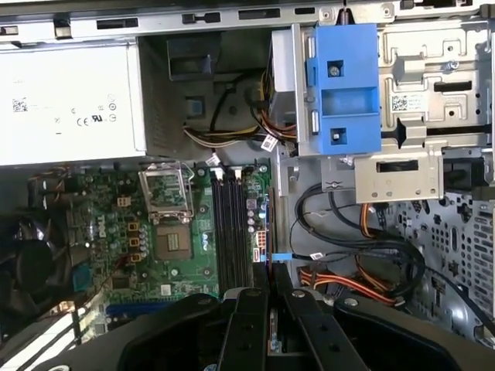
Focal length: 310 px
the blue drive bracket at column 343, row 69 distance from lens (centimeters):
20
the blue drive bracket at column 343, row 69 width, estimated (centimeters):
4
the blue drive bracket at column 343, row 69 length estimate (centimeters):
8
